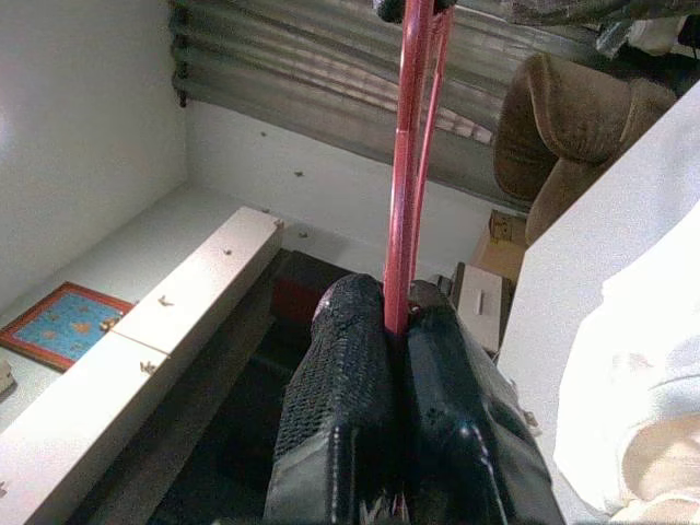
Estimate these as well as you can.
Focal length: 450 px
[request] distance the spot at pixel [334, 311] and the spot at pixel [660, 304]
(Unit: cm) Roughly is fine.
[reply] 30 centimetres.
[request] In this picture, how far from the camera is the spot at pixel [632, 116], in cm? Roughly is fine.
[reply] 129 centimetres.
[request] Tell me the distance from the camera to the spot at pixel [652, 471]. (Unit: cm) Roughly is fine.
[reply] 21 centimetres.
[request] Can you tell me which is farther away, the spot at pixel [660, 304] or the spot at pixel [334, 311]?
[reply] The spot at pixel [660, 304].
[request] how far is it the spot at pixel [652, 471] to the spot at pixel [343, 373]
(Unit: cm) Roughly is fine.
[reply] 22 centimetres.
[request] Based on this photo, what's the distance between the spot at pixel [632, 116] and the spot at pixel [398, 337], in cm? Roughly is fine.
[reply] 153 centimetres.
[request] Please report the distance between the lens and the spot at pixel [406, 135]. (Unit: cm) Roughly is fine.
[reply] 6 centimetres.
